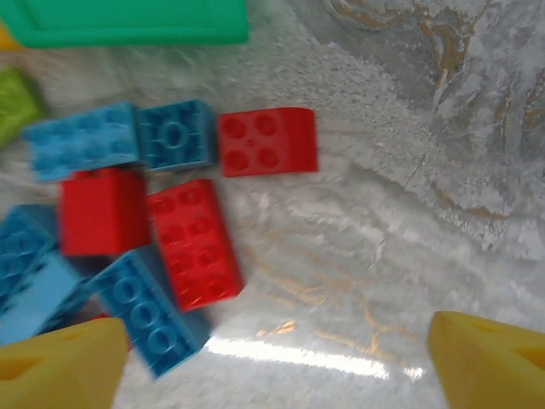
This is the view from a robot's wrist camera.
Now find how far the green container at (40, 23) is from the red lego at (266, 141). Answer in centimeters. ~12.1 centimeters
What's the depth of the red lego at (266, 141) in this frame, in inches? ~6.4 inches
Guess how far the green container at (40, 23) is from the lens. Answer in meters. ~0.157 meters
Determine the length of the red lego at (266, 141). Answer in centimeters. ~4.9 centimeters
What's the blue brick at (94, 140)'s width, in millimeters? ~30 millimeters
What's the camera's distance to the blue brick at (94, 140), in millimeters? ~177 millimeters
